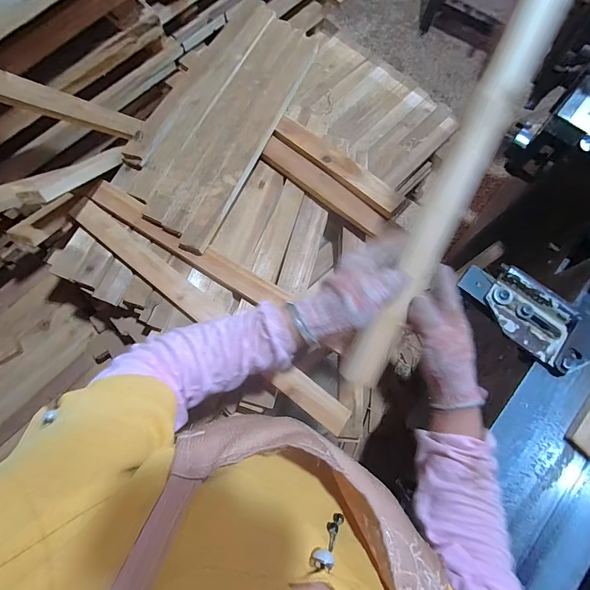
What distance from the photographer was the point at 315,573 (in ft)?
0.687

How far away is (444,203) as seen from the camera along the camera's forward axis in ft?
1.240

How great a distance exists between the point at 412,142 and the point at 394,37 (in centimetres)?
132.0

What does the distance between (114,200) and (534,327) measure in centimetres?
77.4

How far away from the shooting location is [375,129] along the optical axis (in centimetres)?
89.5

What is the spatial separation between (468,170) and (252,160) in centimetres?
36.6

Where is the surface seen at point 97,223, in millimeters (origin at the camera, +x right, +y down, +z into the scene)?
(-341, -123, 583)

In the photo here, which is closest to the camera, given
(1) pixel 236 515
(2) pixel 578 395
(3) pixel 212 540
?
(3) pixel 212 540

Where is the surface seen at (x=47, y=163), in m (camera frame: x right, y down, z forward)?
(-0.510, -0.270, 0.698)

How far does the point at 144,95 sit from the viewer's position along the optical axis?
0.733 m

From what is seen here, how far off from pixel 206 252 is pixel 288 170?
21.2 cm

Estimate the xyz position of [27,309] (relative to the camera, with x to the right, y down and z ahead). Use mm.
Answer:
(-624, 34, 788)

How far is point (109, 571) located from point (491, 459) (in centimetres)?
39.6

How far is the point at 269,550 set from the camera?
207 mm

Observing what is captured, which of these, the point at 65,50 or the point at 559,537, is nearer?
the point at 559,537

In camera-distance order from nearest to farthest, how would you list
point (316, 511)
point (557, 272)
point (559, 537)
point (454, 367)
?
point (316, 511) < point (454, 367) < point (559, 537) < point (557, 272)

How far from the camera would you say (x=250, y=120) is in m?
0.620

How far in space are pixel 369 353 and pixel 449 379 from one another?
0.099 meters

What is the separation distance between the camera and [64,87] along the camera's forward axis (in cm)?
61.3

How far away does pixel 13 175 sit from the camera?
66.8 cm

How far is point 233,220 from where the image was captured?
1.998 feet

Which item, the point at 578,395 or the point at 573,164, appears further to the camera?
the point at 573,164

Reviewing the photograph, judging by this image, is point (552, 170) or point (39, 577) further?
point (552, 170)
